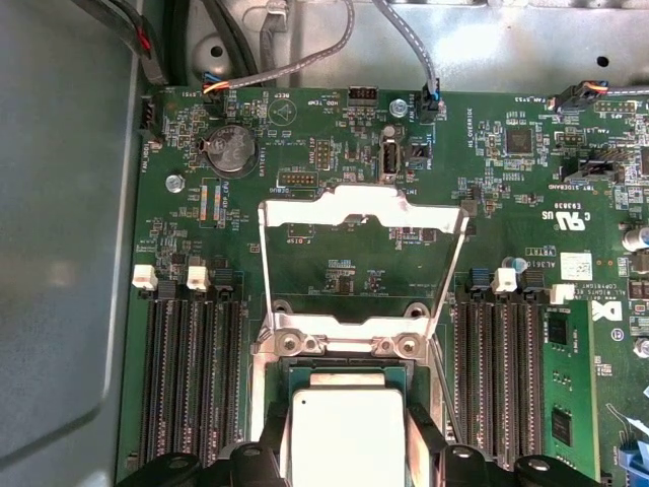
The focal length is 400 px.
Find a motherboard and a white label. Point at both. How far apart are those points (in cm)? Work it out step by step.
Motherboard: pixel (544, 325), depth ≈ 15.6 cm
White label: pixel (575, 264), depth ≈ 16.5 cm
Gap across the image ≈ 3.0 cm
Depth gap = 16.5 - 15.6 = 0.9 cm
Total distance = √(gap across the image² + depth gap²) = √(3.0² + 0.9²) = 3.1 cm
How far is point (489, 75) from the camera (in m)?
0.189
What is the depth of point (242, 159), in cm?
16.4
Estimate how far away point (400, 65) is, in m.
0.190
